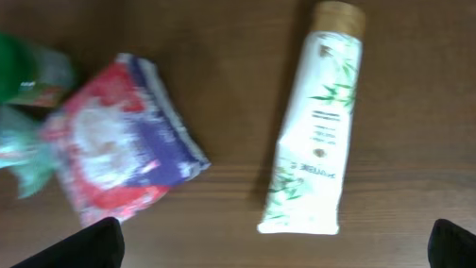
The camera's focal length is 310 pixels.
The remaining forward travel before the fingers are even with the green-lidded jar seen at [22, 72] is 20.8 cm.
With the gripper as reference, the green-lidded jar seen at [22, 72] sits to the left.
